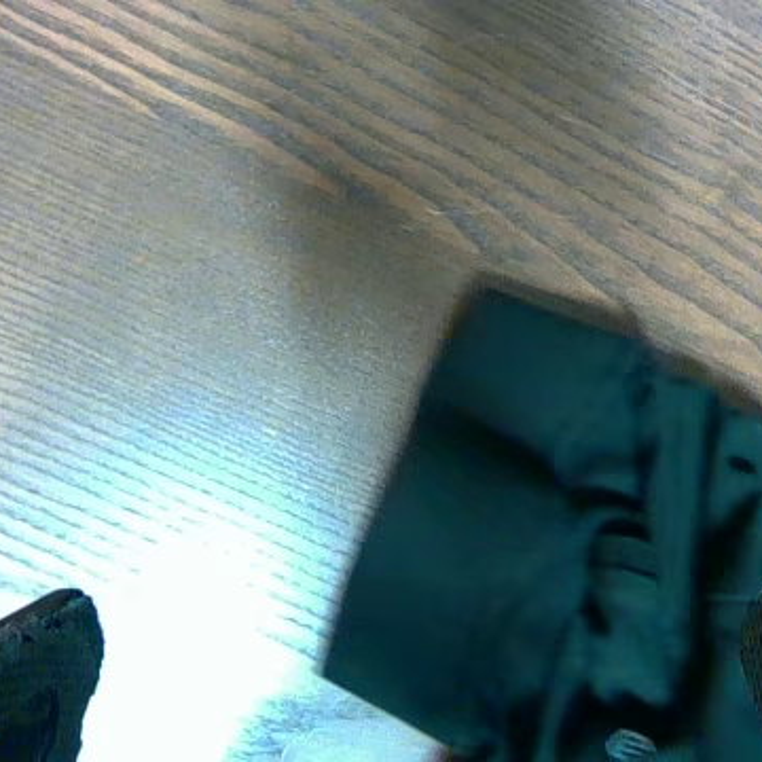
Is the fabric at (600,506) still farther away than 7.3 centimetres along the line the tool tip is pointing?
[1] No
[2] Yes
[2]
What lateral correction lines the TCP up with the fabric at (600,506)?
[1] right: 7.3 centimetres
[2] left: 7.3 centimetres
[1]
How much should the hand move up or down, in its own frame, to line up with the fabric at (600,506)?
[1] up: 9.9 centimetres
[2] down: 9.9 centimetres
[2]
